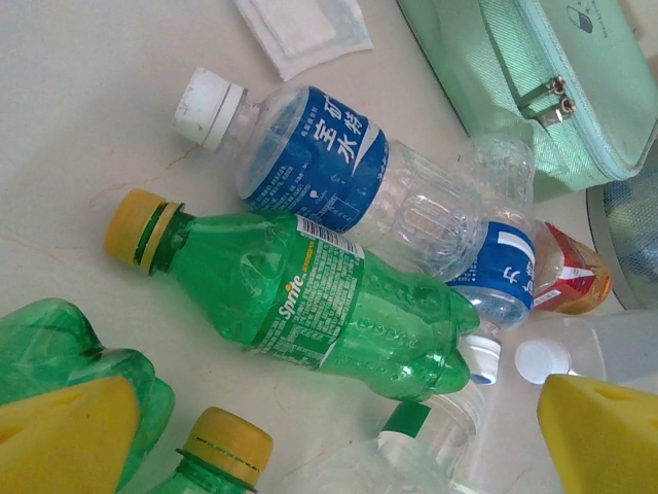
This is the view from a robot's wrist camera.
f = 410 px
If both were identical tools, which would look smaller to this wrist camera, the white packet at (300, 33) or the green bottle at (286, 288)? the white packet
With two side-by-side cameras at this spot, which would have the bigger pixel offset between views: the white packet at (300, 33) or the green bottle at (286, 288)? the green bottle
